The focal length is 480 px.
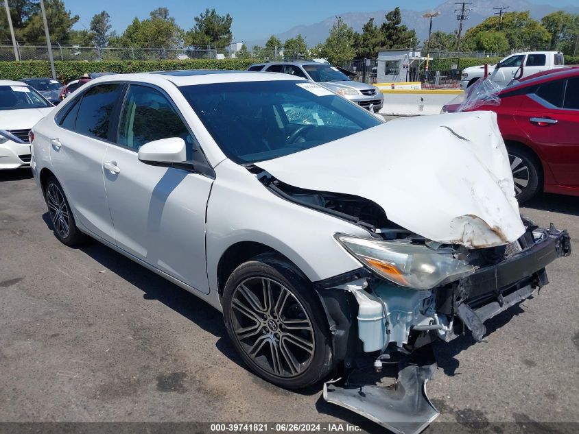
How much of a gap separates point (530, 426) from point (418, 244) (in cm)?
111

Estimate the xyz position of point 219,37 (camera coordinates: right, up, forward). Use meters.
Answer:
(-9.42, 24.09, 64.87)

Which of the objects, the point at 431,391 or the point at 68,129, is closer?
the point at 431,391

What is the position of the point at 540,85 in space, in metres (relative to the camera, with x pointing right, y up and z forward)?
(3.01, 1.58, 5.82)

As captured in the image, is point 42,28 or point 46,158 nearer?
point 46,158

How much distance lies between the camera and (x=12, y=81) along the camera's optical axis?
33.7 feet

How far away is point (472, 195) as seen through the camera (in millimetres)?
2721

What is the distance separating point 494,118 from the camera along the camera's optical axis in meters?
3.55

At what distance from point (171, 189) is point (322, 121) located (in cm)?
135

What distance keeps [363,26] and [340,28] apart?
15.4m

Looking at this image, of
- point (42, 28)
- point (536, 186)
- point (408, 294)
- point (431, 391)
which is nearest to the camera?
point (408, 294)

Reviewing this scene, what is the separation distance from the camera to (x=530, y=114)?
5729 mm

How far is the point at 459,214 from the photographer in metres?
2.52

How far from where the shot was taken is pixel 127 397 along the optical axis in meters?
2.83

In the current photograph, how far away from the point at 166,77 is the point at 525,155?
4.27 meters

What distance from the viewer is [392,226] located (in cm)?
259

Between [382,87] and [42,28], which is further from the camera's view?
[42,28]

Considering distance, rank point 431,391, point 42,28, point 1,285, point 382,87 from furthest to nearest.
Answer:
point 42,28 → point 382,87 → point 1,285 → point 431,391

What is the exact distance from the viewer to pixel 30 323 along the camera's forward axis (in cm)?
370

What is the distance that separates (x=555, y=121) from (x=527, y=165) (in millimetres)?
566

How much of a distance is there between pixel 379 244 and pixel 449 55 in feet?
167

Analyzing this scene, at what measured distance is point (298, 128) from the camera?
3.67 metres

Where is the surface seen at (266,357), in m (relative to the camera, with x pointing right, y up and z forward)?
(-0.14, -0.85, 2.92)
